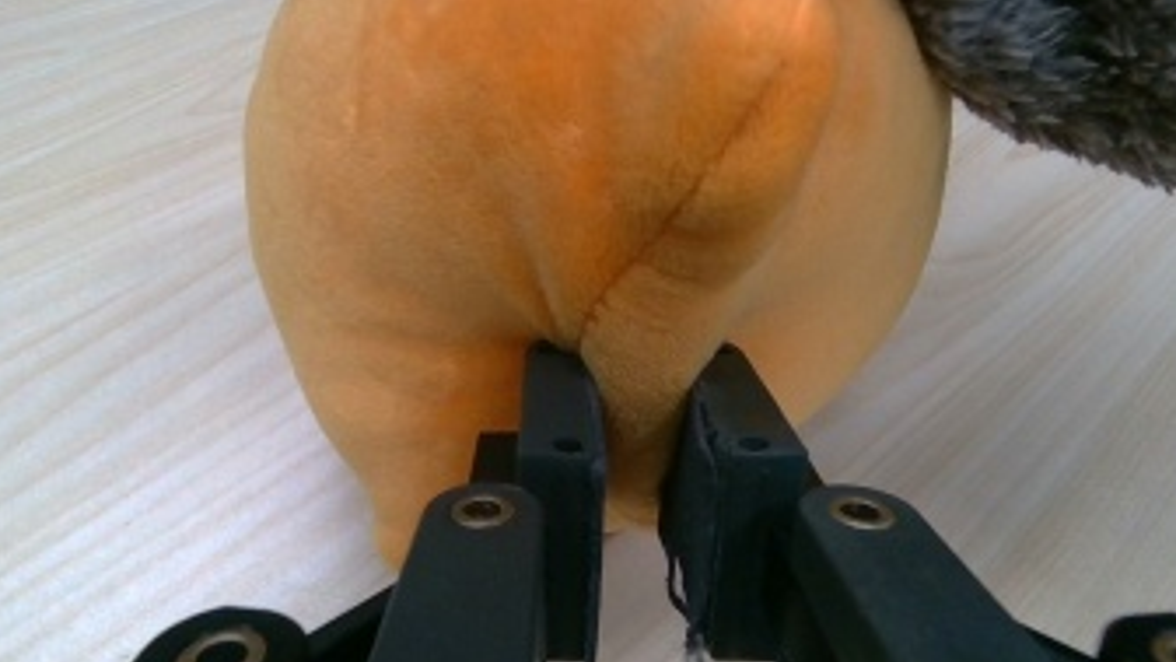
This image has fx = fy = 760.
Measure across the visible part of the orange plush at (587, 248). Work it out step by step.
Real span: about 8.6 cm
Opposite edges: (257, 248), (925, 248)
Apparent span = 925 - 257 = 668 px
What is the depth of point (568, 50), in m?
0.068
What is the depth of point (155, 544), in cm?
15.8
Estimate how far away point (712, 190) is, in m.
0.067
